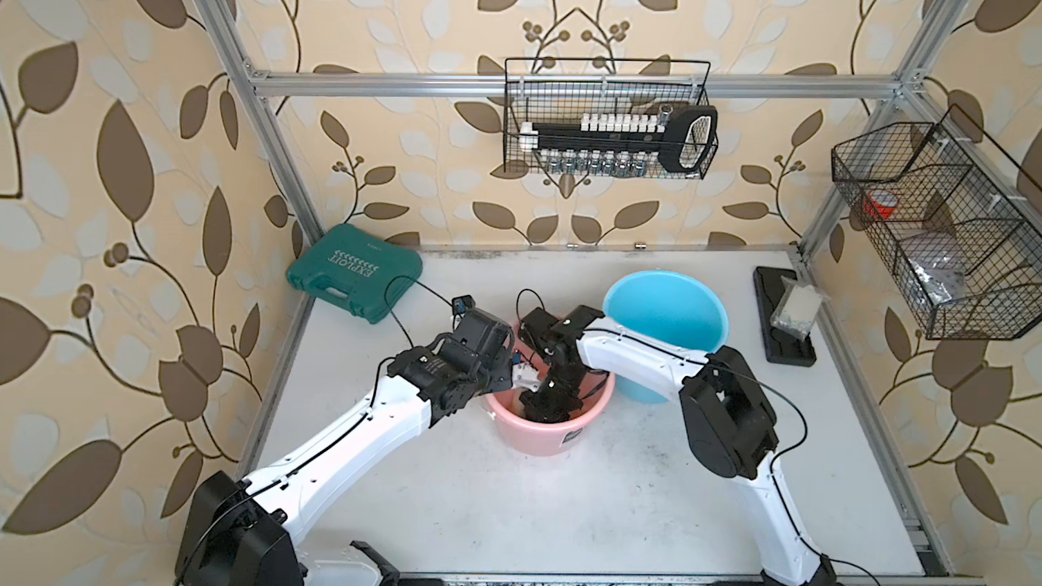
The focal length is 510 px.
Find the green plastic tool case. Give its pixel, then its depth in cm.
(361, 267), 112.3 cm
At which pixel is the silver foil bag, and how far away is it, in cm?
(942, 278), 73.4 cm
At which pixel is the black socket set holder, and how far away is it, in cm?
(683, 138), 85.3 cm
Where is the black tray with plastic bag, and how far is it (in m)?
(789, 308), 1.040 m
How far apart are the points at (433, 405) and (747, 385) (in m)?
0.36
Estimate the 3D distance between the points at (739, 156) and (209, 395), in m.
1.10
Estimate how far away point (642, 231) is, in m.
1.24
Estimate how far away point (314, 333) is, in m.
1.10
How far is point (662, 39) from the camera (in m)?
0.88
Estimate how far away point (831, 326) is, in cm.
113.3
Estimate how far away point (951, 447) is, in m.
0.85
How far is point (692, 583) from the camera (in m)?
0.78
